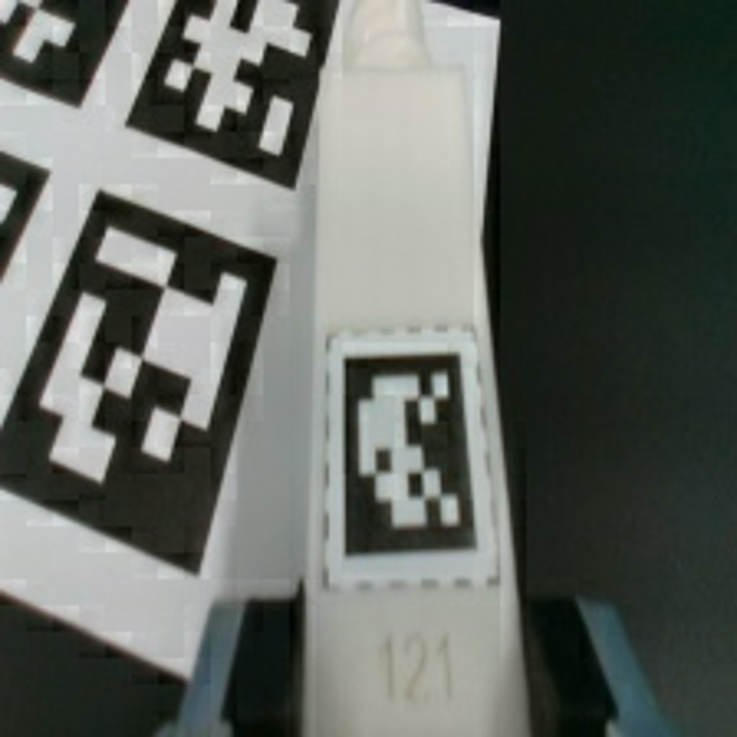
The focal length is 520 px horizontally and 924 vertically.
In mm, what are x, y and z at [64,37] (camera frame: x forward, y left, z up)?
(153, 91, 54)

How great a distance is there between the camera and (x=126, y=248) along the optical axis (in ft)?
0.427

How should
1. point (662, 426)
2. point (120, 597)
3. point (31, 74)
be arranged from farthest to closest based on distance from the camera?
point (31, 74) → point (662, 426) → point (120, 597)

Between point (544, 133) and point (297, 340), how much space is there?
82 mm

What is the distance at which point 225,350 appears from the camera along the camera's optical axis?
123mm

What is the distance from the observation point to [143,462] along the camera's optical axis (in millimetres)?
112

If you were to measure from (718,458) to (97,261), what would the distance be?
151 mm

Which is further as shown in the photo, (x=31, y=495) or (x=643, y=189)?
(x=643, y=189)

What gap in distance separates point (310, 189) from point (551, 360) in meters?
0.067

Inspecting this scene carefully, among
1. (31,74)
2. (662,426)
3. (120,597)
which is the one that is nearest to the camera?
(120,597)

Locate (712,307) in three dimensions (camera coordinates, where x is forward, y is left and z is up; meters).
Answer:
(0.136, -0.088, 0.008)

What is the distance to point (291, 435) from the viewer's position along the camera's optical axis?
116mm

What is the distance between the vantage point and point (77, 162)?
138mm

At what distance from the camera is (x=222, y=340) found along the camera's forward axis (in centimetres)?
12.3

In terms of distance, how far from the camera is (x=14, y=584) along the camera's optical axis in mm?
103

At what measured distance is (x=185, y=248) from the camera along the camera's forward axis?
0.431ft

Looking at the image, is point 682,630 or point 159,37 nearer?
point 682,630

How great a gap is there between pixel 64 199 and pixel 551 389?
0.411 feet

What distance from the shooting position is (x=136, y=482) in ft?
0.363

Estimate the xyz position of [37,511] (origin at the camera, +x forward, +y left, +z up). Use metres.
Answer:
(0.108, 0.069, -0.017)

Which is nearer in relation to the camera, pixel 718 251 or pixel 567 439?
pixel 567 439
